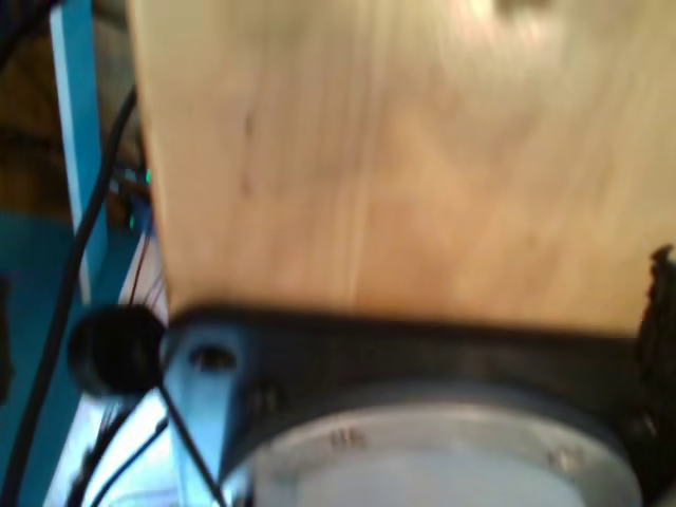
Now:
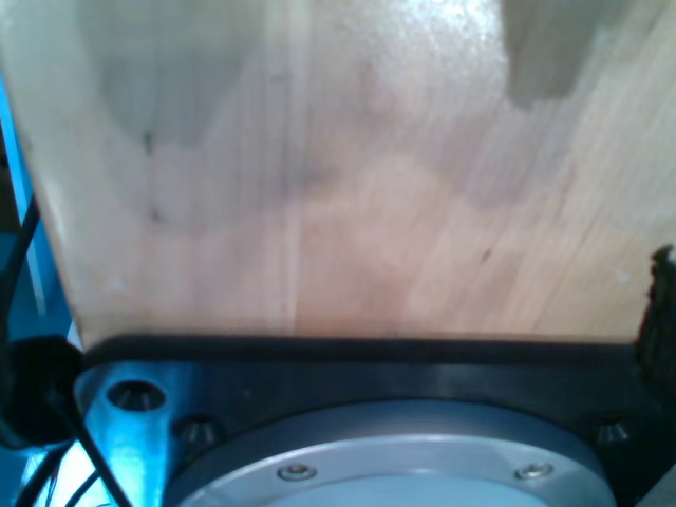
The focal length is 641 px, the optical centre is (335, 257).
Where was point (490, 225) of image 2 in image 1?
[536, 213]
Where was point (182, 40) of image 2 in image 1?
[286, 38]
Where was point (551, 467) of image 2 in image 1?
[582, 452]
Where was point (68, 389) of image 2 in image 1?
[150, 350]
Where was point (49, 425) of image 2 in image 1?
[132, 380]
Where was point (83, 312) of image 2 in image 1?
[174, 276]
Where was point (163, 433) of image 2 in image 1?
[231, 395]
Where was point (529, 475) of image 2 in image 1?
[562, 459]
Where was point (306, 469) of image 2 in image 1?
[356, 437]
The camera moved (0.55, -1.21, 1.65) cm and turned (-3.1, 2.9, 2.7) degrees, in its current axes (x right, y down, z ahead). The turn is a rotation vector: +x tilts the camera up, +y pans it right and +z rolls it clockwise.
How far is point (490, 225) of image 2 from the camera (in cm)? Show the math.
Match in image 1: (536, 213)
Lens distortion: small
Corrected for the turn = (536, 213) rotated by (3.1, -2.9, -2.7) degrees = (499, 170)
Shift in y = 170 - 225 = -55 px
Pixels from centre = 170 - 257 = -87 px
Depth = (focal length * move down - pixels from centre * move ahead) / shift = (641 * (-1.21) - (-87) * 1.65) / (-55) = (-775.61 - (-143.55)) / (-55) = -632.06 / (-55) = 11.5 cm
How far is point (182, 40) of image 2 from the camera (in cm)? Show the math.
Match in image 1: (286, 38)
Lens distortion: small
Corrected for the turn = (286, 38) rotated by (3.1, -2.9, -2.7) degrees = (240, 1)
Shift in x = 240 - 182 = 58 px
Pixels from centre = 240 - 335 = -95 px
Depth = (focal length * move right - pixels from centre * move ahead) / shift = (641 * 0.55 - (-95) * 1.65) / 58 = (352.55 - (-156.75)) / 58 = 509.3 / 58 = 8.8 cm
